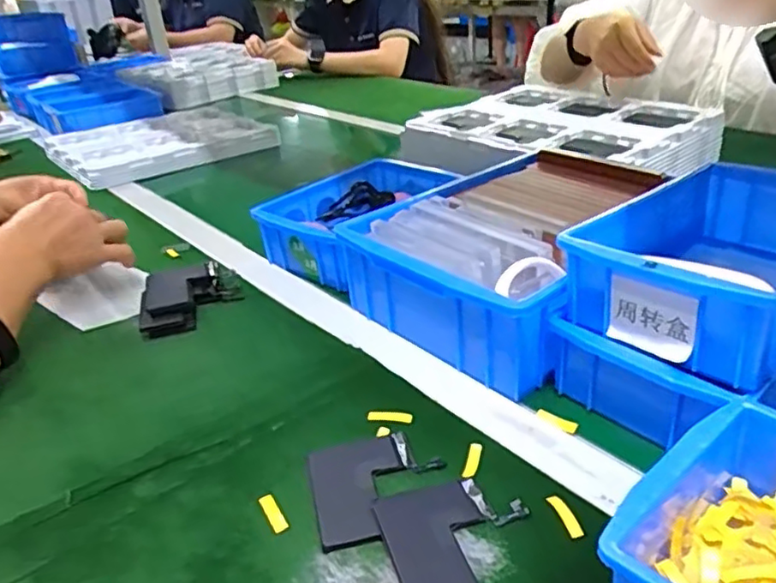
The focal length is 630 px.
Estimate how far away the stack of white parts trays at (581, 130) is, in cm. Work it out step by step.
Opposite edges: (404, 128), (723, 134)
True size ≈ 42.7 cm
Apparent size = √((723 − 404)² + (134 − 128)²) = 319 px
Depth = focal length × true size / apparent size = 630 × 42.7 / 319 = 84.3 cm
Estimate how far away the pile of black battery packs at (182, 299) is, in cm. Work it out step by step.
Opposite edges: (138, 319), (244, 297)
True size ≈ 10.1 cm
Apparent size = √((244 − 138)² + (319 − 297)²) = 108 px
Depth = focal length × true size / apparent size = 630 × 10.1 / 108 = 58.9 cm
